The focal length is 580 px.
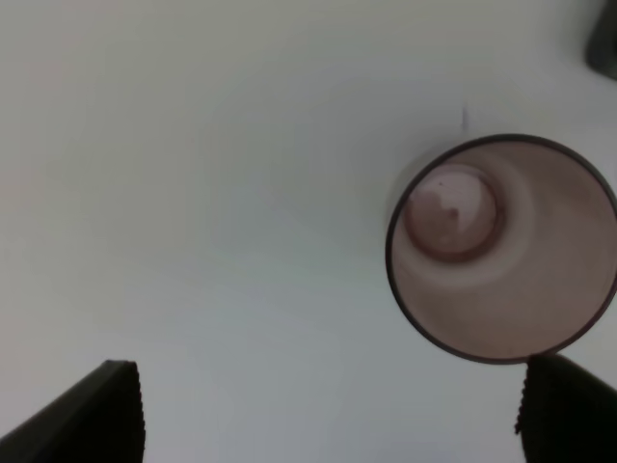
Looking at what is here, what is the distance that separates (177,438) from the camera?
29.2cm

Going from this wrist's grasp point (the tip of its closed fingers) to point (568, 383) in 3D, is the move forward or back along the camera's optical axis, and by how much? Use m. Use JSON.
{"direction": "back", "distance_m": 0.020}

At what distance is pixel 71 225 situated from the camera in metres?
0.282

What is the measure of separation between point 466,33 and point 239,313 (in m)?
0.164

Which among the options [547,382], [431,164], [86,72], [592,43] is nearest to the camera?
[547,382]

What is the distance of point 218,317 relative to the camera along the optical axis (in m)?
0.282

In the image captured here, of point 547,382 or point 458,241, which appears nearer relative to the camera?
point 547,382

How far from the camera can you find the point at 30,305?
28.9 cm

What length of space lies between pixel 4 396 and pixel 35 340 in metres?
0.035

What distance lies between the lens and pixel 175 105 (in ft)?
0.888

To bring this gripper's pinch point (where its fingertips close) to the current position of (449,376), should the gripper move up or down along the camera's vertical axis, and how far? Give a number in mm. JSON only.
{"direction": "down", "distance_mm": 37}

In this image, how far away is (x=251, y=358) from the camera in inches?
11.15

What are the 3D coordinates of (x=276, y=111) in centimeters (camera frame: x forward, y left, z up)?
(26.7, 1.7, 5.6)

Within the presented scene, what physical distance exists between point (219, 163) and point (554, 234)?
0.148 metres

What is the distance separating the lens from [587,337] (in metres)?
0.268

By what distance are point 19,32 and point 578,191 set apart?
0.249m

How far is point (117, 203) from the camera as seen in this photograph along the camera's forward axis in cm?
27.9

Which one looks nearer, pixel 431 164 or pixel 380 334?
pixel 431 164

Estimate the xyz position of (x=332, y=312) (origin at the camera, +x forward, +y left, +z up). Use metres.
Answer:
(0.277, -0.009, -0.037)

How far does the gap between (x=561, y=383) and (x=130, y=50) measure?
23.6cm

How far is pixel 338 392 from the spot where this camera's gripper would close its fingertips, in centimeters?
16.5

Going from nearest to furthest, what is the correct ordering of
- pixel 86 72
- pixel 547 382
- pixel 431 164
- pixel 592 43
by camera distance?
pixel 547 382, pixel 431 164, pixel 592 43, pixel 86 72

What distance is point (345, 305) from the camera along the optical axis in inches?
10.86

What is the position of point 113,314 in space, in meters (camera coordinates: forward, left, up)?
(0.286, 0.097, -0.039)

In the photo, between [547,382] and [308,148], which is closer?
[547,382]

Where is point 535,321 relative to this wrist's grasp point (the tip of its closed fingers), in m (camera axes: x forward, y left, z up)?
(0.071, -0.070, 0.001)

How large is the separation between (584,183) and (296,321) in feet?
0.491
